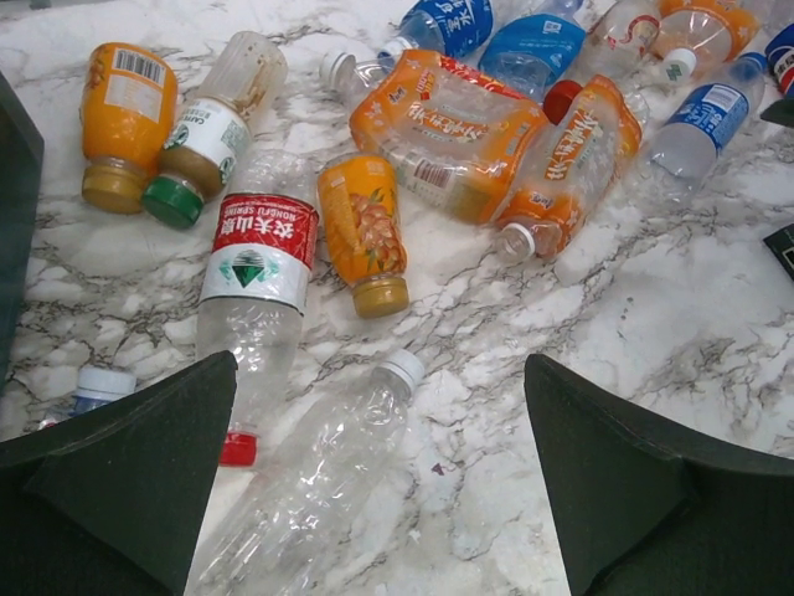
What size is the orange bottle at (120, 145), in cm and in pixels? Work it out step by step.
Actual size: about 12.4 cm
Edges: (109, 210), (139, 47)
Size in pixels = sqrt((139 - 109)^2 + (210 - 47)^2) = 166 px
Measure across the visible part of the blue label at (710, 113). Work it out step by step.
Actual size: about 5.3 cm
Edges: (687, 98), (736, 130)
Size in pixels = sqrt((736 - 687)^2 + (130 - 98)^2) = 59 px
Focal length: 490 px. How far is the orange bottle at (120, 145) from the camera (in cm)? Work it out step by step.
Depth = focal length * actual size / size in pixels = 490 * 12.4 / 166 = 36.6 cm
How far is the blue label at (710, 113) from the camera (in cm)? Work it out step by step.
Depth = focal length * actual size / size in pixels = 490 * 5.3 / 59 = 44.0 cm
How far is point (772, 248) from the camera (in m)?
0.47
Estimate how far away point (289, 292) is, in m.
0.33
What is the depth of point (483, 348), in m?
0.39
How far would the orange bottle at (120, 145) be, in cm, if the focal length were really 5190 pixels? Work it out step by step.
Depth = focal length * actual size / size in pixels = 5190 * 12.4 / 166 = 387.7 cm
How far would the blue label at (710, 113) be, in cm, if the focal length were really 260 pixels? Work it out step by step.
Depth = focal length * actual size / size in pixels = 260 * 5.3 / 59 = 23.4 cm
